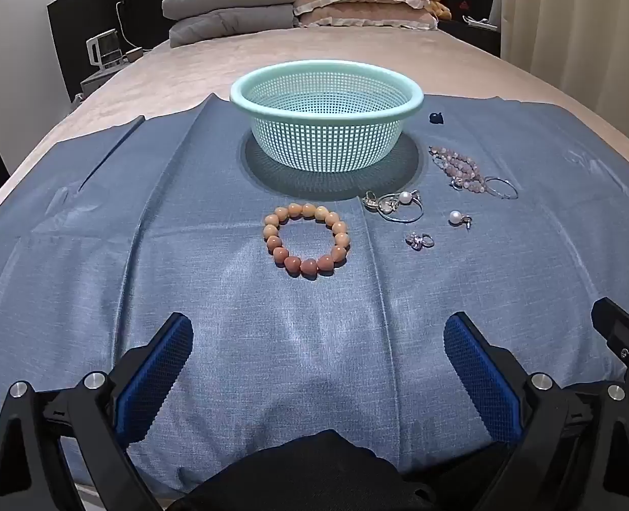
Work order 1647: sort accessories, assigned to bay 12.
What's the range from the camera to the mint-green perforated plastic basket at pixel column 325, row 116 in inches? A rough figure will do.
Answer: 9 inches.
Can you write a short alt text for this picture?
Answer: A robot's gripper pads face a blue-grey cloth holding a beaded bracelet, small jewelry pieces and a pale green basket.
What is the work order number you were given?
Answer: The work order number is 1647.
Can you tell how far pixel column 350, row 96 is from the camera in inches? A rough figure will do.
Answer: 15 inches.
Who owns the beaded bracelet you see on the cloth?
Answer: The photo can't tell me that.
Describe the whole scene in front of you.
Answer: A blue-grey cloth is spread over a peach-colored surface that looks like a bed, with folded bedding at the far end. A mint-green perforated basket stands on the cloth, with a beaded bracelet in front of it and several small pieces of jewelry to the right. Two black gripper arms with blue textured pads reach in from the near edge.
